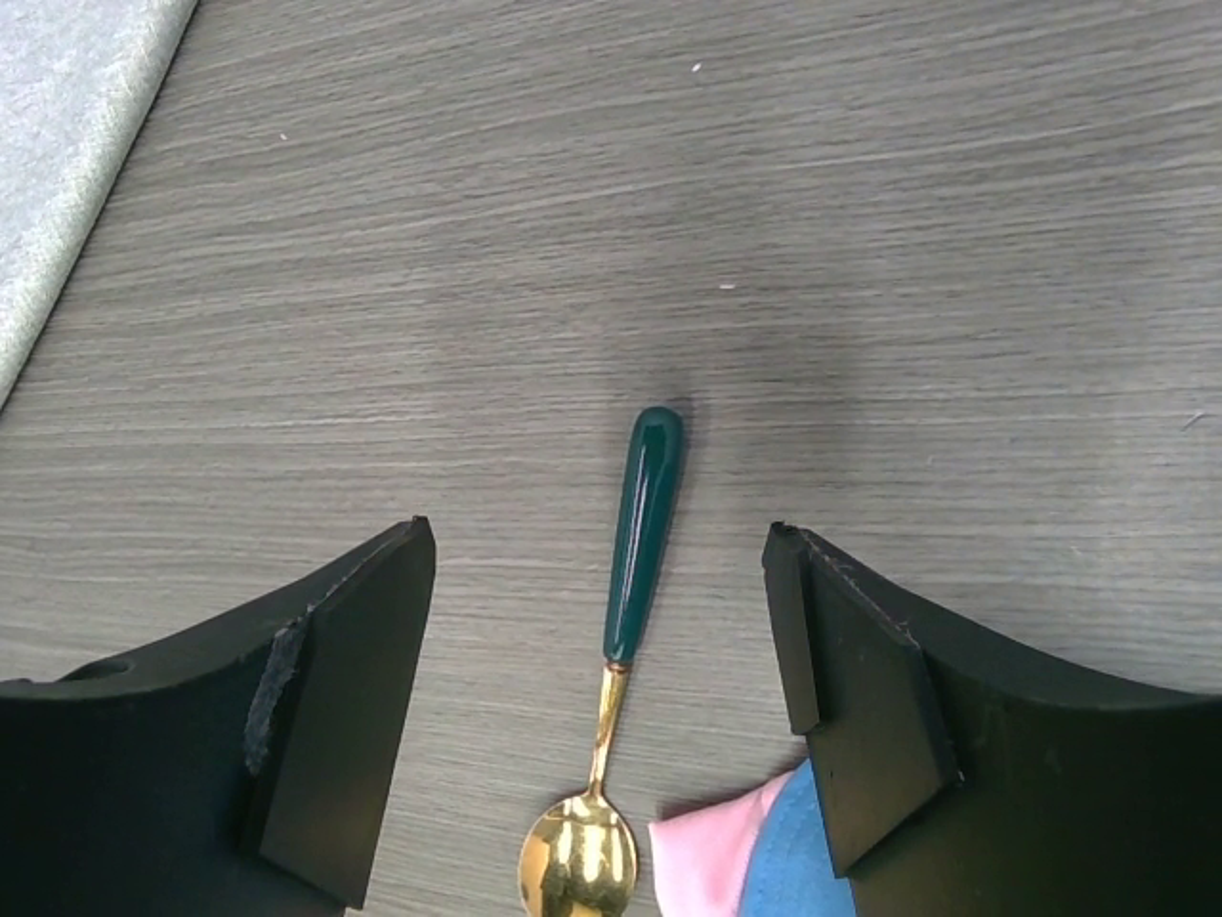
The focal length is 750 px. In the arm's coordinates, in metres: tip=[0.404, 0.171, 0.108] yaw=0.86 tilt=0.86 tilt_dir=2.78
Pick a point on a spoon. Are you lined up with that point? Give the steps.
Spoon: pixel (579, 851)
Where the gripper would land if it went straight down: (710, 496)
Error right in the image ≈ -0.038 m
Error up in the image ≈ -0.118 m
Image right, in the arm's axes = (cos(yaw), sin(yaw)) = (cos(0.86), sin(0.86)) = (0.652, 0.758)
Image up, in the arm's axes = (-sin(yaw), cos(yaw)) = (-0.758, 0.652)
Move = error right × image right + error up × image up = -0.038 × (0.652, 0.758) + (-0.118) × (-0.758, 0.652) = (0.065, -0.106) m
New position = tip + move = (0.404, 0.171) + (0.065, -0.106) = (0.469, 0.065) m
Distance to move = √(0.065² + (-0.106)²) = 0.124 m
Lined up (within 0.02 m)? 0.124 ≥ 0.02, so no
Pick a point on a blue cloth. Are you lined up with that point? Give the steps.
Blue cloth: pixel (791, 883)
Where the gripper would land if it went straight down: (710, 496)
Error right in the image ≈ 0.031 m
Error up in the image ≈ -0.107 m
Image right, in the arm's axes = (cos(yaw), sin(yaw)) = (cos(0.86), sin(0.86)) = (0.652, 0.758)
Image up, in the arm's axes = (-sin(yaw), cos(yaw)) = (-0.758, 0.652)
Move = error right × image right + error up × image up = 0.031 × (0.652, 0.758) + (-0.107) × (-0.758, 0.652) = (0.101, -0.046) m
New position = tip + move = (0.404, 0.171) + (0.101, -0.046) = (0.505, 0.125) m
Distance to move = √(0.101² + (-0.046)²) = 0.111 m
Lined up (within 0.02 m)? 0.111 ≥ 0.02, so no
